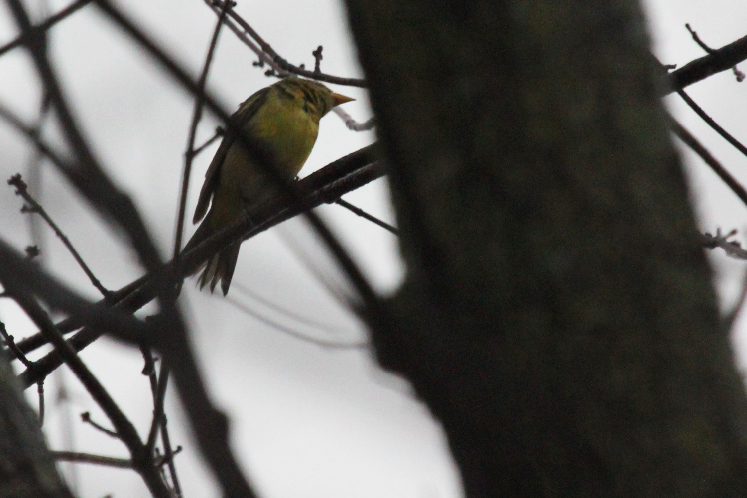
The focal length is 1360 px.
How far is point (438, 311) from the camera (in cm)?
45.0
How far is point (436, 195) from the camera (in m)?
0.455
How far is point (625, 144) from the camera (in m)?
0.451
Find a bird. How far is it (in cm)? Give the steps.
Pixel: (239, 170)
Edge pixels: (194, 273), (306, 79)
Span in the image = √((306 - 194)² + (273 - 79)²) = 224 px
Actual span ≈ 15.5 cm
Depth = focal length · actual span / span in the image = 1360 · 15.5 / 224 = 94.1 cm
